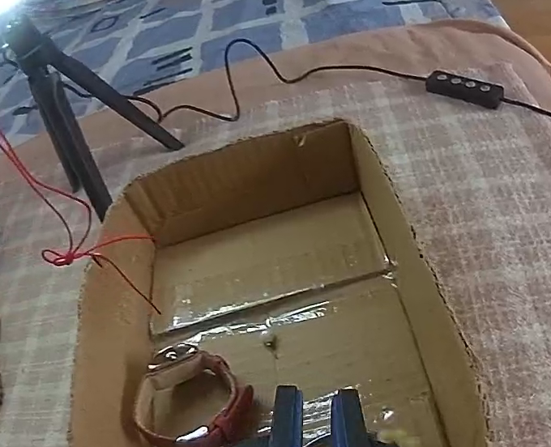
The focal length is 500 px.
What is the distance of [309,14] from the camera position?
64.8 cm

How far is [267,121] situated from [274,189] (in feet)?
0.41

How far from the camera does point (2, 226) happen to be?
47.0cm

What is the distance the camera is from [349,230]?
0.32 meters

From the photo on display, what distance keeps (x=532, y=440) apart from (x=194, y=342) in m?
0.20

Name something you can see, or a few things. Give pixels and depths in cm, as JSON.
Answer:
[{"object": "checked blanket", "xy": [546, 315], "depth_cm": 24.0}, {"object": "cardboard box", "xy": [384, 185], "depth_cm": 26.4}, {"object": "red-strapped watch", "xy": [193, 402], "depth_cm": 26.2}]

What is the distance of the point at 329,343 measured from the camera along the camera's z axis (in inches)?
10.44

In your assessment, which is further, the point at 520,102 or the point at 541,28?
the point at 541,28

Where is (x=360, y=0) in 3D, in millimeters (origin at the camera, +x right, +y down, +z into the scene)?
(114, -315, 643)

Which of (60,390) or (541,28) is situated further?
(541,28)

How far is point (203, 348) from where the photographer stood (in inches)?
11.27

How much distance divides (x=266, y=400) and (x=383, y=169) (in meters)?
0.14

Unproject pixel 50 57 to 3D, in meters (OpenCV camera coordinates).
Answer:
(-0.171, -0.129, 0.337)

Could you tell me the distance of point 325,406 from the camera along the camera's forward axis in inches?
9.37

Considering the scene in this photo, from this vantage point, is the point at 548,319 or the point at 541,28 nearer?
the point at 548,319

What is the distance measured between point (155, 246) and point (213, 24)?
497mm

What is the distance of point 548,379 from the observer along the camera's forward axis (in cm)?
21.6

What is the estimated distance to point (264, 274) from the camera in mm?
311
